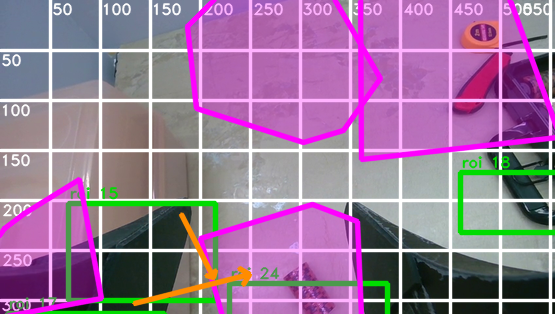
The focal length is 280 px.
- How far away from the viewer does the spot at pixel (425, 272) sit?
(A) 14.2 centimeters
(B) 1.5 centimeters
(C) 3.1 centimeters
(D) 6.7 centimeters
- (D)
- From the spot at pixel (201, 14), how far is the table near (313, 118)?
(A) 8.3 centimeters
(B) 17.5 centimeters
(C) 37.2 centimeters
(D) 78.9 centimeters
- (C)
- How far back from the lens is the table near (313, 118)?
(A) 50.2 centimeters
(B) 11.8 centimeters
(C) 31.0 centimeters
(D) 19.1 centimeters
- (A)
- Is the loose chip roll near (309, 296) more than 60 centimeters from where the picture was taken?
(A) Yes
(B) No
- (B)
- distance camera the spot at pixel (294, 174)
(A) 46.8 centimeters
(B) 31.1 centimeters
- (A)
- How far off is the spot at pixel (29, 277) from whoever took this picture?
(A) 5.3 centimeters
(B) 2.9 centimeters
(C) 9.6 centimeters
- (A)
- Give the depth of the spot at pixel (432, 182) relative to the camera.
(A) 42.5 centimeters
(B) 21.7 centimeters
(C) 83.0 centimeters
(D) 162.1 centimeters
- (A)
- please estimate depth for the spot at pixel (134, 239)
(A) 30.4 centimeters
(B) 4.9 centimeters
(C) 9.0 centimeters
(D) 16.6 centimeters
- (C)
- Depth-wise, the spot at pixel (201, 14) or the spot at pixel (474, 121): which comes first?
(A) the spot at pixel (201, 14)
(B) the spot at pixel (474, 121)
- (B)
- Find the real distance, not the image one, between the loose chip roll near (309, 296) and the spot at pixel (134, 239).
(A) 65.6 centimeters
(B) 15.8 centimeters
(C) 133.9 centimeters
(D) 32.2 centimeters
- (D)
